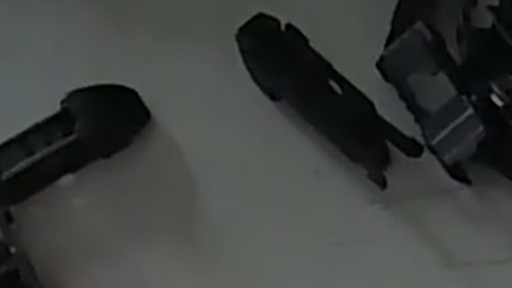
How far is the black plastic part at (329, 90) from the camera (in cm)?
33.0
